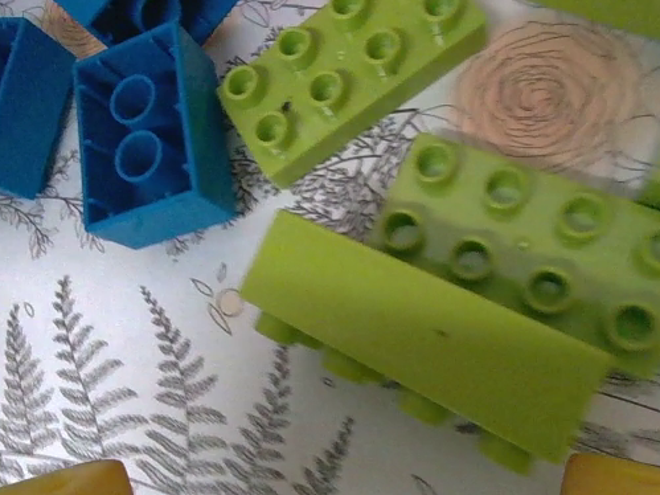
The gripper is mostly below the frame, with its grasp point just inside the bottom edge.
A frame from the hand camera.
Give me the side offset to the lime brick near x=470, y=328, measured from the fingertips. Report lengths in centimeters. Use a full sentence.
To be in line with the lime brick near x=470, y=328, the fingertips should slide 2.1 centimeters to the right.
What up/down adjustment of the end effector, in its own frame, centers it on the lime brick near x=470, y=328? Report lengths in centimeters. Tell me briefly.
It's 2.8 centimeters up in the gripper's frame.
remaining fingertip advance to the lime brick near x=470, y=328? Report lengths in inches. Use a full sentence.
Counting only the direction the gripper points, the lime brick near x=470, y=328 is ahead of the jaw tips by 0.3 inches.
